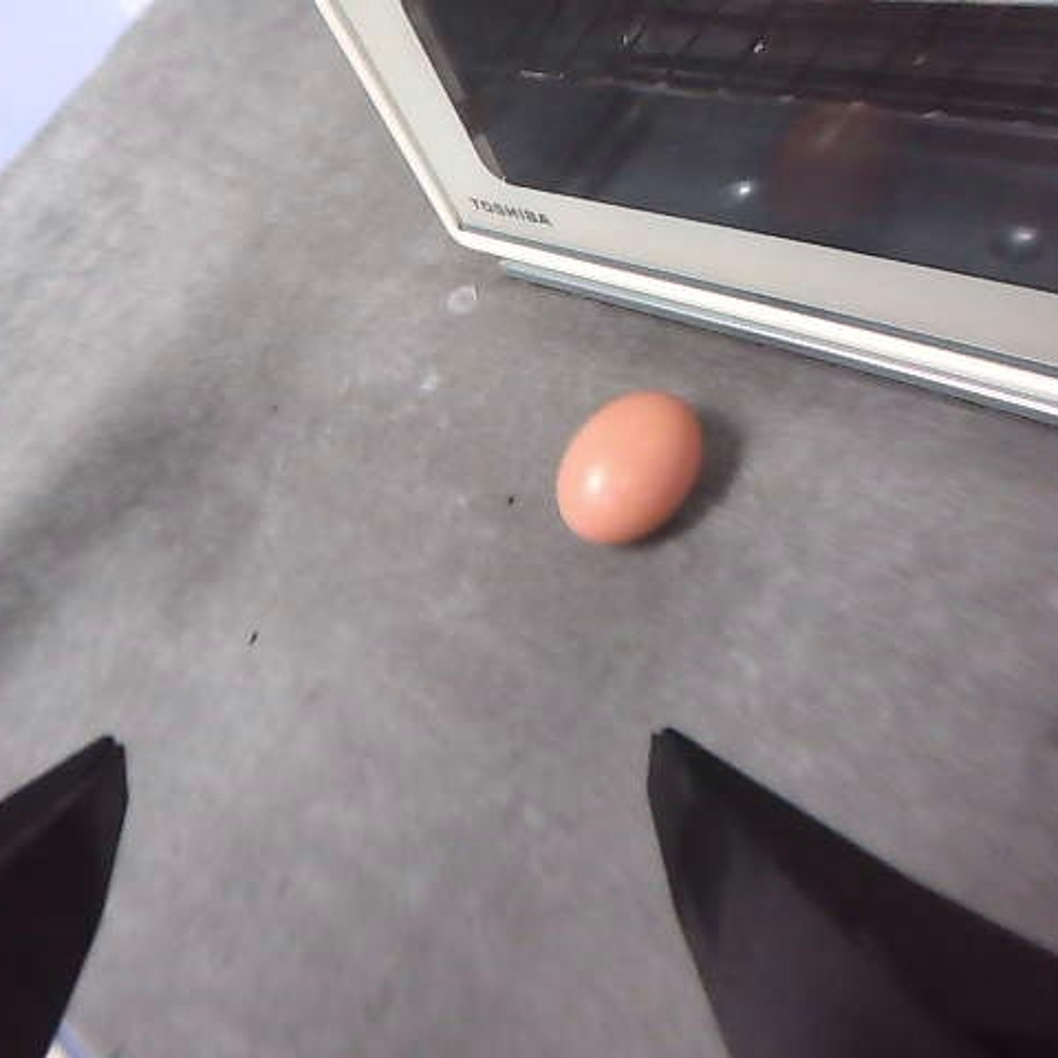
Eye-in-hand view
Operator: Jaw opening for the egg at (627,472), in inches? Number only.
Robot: 2
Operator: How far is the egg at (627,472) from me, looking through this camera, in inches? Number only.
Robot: 13
